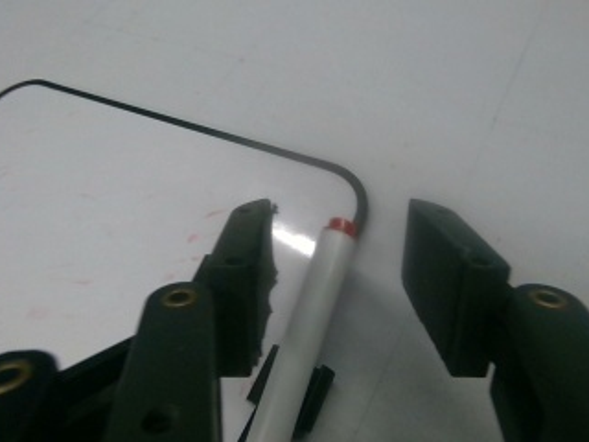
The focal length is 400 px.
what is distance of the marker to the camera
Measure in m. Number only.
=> 0.117
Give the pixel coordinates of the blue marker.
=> Not in frame
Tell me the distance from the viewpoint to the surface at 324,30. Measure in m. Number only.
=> 0.202
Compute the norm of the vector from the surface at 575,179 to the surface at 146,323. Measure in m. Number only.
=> 0.141
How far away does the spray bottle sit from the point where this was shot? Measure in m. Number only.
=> Not found
